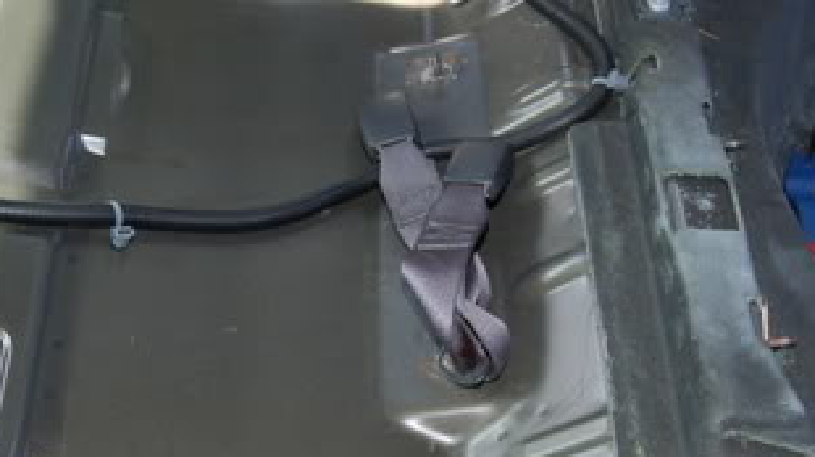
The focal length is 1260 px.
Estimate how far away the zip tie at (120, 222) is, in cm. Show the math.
Edge pixels: (113, 199), (120, 251)
True span ~ 4.8 cm
Apparent span = sqrt((120 - 113)**2 + (251 - 199)**2) = 52 px
Distance = focal length * true span / apparent span = 1260 * 4.8 / 52 = 116.3 cm
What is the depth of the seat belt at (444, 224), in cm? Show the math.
Edge pixels: (400, 96), (479, 387)
True span ~ 27.6 cm
Apparent span = sqrt((479 - 400)**2 + (387 - 96)**2) = 302 px
Distance = focal length * true span / apparent span = 1260 * 27.6 / 302 = 115.2 cm
